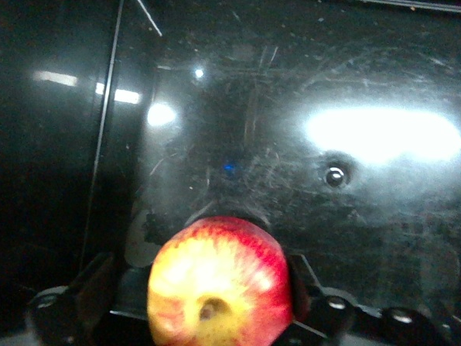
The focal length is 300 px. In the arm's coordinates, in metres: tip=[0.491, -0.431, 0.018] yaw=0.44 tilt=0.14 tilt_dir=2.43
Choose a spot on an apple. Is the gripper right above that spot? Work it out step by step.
Apple: pixel (219, 286)
Spot straight below the gripper: (201, 276)
Gap right in the picture ≈ 0.014 m
Gap up in the picture ≈ 0.013 m, after correcting for the viewing angle (in raw pixels, the point is below the landing spot)
Picture right, in the arm's axes = (cos(yaw), sin(yaw)) = (cos(0.44), sin(0.44)) = (0.905, 0.426)
Picture up, in the arm's axes = (-sin(yaw), cos(yaw)) = (-0.426, 0.905)
Move = gap right × picture right + gap up × picture up = 0.014 × (0.905, 0.426) + 0.013 × (-0.426, 0.905) = (0.007, 0.018) m
Target = tip + move = (0.491, -0.431) + (0.007, 0.018) = (0.498, -0.413) m
Distance to move = √(0.007² + 0.018²) = 0.019 m
Lined up (within 0.02 m)? 0.019 < 0.02, so yes
